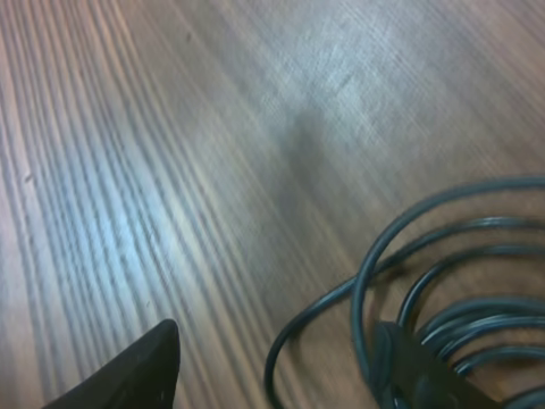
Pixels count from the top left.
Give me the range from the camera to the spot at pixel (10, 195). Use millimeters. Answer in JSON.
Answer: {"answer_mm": 198}
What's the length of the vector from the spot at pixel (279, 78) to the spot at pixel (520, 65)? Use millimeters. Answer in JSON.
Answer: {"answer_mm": 91}
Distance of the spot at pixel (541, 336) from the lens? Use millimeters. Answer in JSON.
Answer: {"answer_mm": 114}
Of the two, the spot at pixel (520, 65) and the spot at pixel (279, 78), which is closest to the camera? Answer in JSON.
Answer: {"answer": "spot at pixel (520, 65)"}
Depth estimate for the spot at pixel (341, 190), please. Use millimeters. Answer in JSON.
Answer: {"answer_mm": 142}
